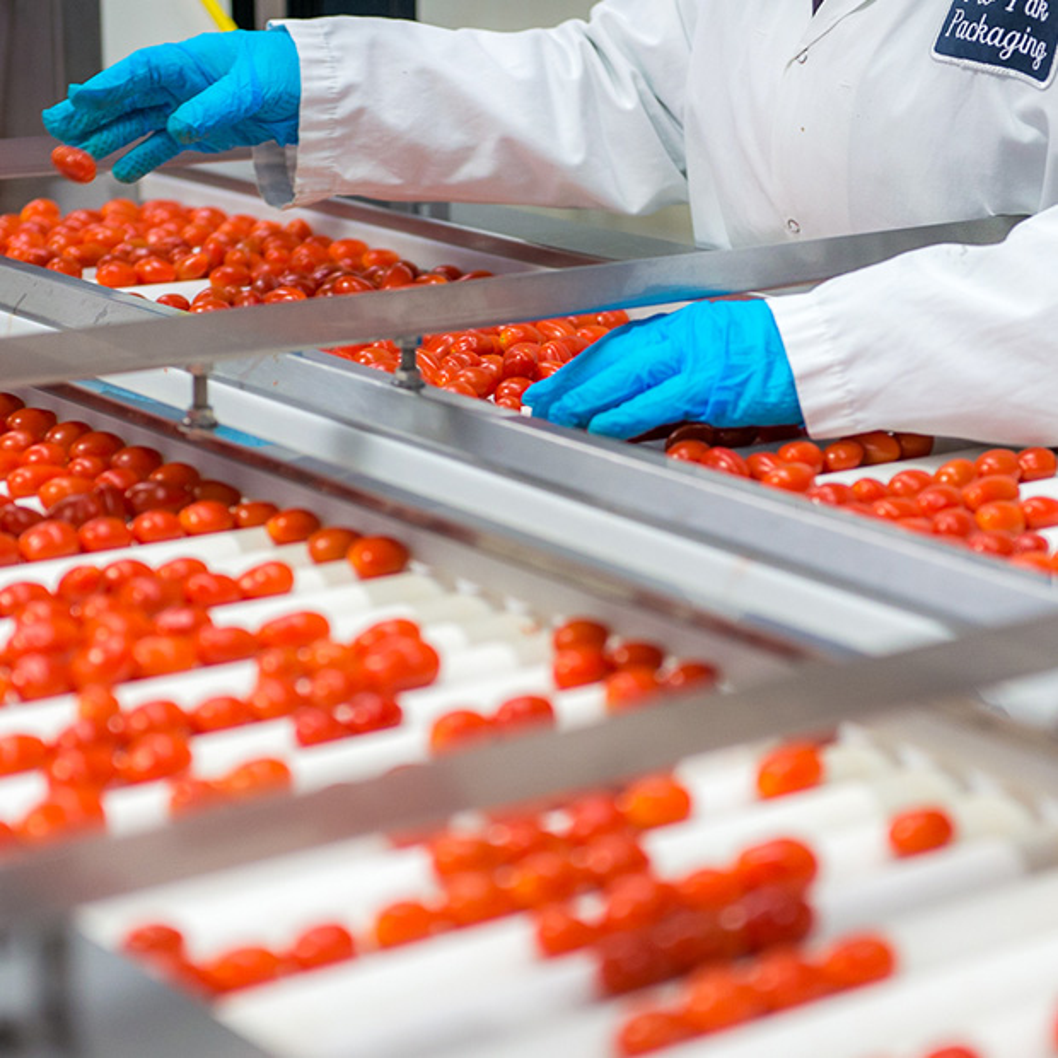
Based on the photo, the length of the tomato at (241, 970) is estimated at 1.2 inches.
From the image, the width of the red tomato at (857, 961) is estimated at 0.8 inches.
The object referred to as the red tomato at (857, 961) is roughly 1.2 inches long.
